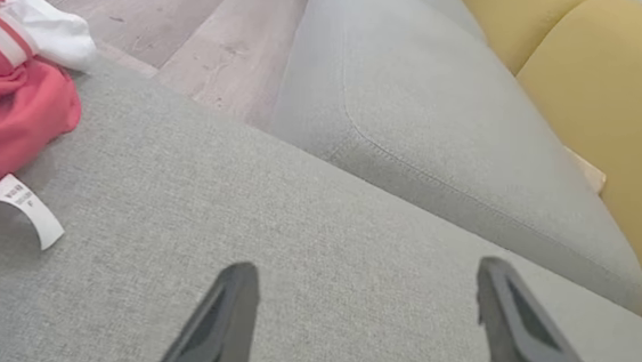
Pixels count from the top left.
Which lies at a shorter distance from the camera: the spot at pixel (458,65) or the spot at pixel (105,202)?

The spot at pixel (105,202).

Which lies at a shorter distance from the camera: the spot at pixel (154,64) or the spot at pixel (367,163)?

The spot at pixel (367,163).

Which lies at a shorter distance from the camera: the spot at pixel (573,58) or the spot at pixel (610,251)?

The spot at pixel (610,251).

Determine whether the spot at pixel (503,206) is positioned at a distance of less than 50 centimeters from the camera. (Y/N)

N.

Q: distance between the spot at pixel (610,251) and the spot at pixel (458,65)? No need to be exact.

47 centimeters.

